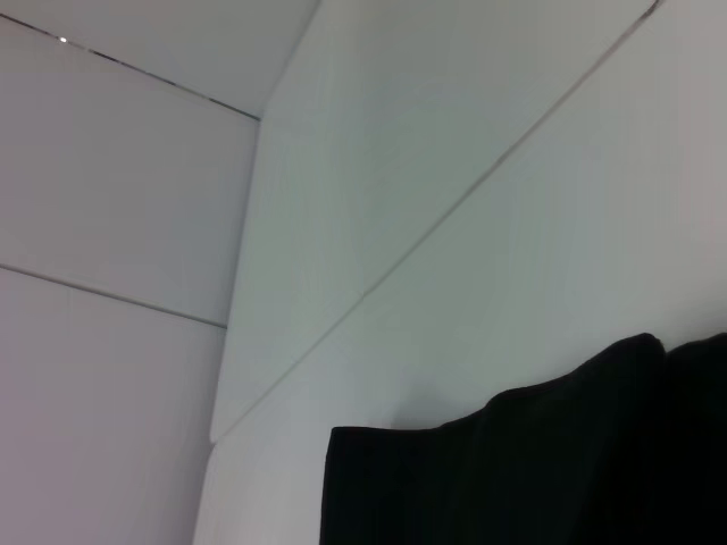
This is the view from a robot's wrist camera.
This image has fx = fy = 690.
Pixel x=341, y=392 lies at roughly 528 mm from the camera.
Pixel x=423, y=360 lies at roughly 424 mm from the camera.
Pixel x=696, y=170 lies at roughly 269 mm from the camera.
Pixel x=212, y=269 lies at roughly 1004 mm from the camera.
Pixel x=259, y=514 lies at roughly 617 mm from the camera.
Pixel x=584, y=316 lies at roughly 303 mm from the camera.
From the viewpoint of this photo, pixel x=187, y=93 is 1121 mm away.
